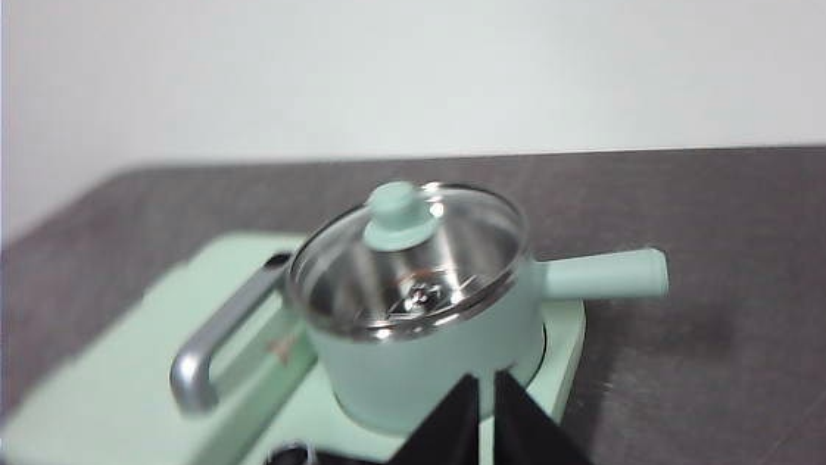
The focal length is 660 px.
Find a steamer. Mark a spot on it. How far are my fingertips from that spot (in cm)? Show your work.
Where the fingertips would meet: at (488, 395), depth ≈ 12.3 cm
Steamer: at (420, 364), depth ≈ 37.6 cm
Forward = object depth - fingertip depth = 37.6 - 12.3 = 25.3 cm
Right of the fingertips ≈ -3.6 cm
Down from the fingertips ≈ 4.3 cm
Total distance = √(forward² + right² + down²) = √(25.3² + (-3.6)² + 4.3²) = 25.9 cm
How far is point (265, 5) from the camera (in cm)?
83.7
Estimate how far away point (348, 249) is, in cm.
44.2
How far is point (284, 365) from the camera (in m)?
0.460
